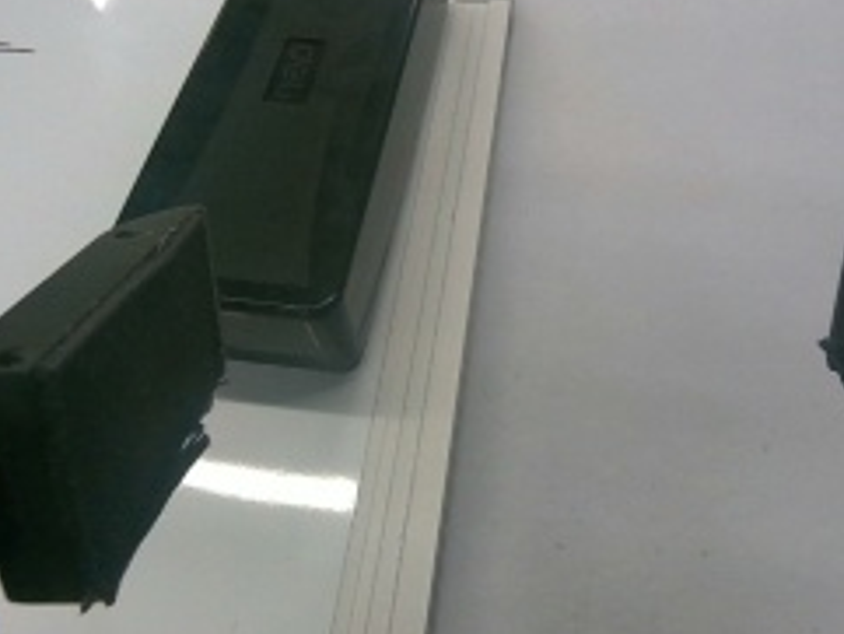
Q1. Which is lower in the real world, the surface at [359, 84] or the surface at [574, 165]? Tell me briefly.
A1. The one that's lower is the surface at [574, 165].

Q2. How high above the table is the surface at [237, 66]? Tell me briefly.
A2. Measured up from the table, the surface at [237, 66] is at 3.6 cm.

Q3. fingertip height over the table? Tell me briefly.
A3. To bring its tips level with the table, the hand must descend 6.1 cm.

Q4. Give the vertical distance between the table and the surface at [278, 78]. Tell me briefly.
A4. The surface at [278, 78] is 3.6 cm above the table.

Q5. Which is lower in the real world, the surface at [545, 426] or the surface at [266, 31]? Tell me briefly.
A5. Of the surface at [545, 426] and the surface at [266, 31], the surface at [545, 426] is lower.

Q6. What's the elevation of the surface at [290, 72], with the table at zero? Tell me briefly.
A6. The surface at [290, 72] is 3.6 cm above the table.

